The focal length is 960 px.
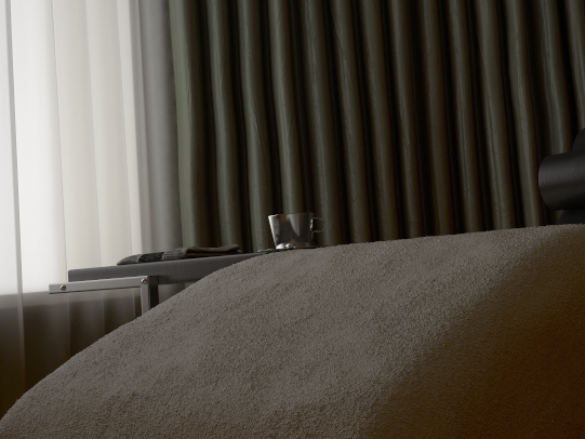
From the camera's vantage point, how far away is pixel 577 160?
2.09m

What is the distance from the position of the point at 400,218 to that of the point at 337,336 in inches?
81.7

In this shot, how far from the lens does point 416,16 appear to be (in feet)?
9.98

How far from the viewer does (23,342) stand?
259 centimetres

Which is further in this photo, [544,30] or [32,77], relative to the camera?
[544,30]

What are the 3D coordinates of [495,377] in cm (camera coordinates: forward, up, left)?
(89, -15, -19)

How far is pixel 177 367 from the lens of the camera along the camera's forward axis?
3.52ft

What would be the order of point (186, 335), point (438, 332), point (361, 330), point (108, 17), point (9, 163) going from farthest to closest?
point (108, 17), point (9, 163), point (186, 335), point (361, 330), point (438, 332)

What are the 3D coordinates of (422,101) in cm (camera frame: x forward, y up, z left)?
(304, 38, -42)

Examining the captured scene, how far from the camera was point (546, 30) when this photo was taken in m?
2.98

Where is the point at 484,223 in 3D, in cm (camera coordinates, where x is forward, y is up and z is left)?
(307, -1, -63)

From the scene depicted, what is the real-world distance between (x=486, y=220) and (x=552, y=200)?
0.93 meters

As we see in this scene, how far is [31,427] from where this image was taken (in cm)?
113

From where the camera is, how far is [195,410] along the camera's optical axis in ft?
3.17

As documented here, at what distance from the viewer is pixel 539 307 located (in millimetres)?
968

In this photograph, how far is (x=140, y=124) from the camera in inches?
116

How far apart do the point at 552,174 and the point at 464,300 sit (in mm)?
1255

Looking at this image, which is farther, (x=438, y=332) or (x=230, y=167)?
(x=230, y=167)

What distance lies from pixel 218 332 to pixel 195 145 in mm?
1854

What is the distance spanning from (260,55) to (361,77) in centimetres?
34

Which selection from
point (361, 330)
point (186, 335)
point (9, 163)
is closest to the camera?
point (361, 330)

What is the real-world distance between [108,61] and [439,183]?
108cm

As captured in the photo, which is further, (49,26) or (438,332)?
(49,26)
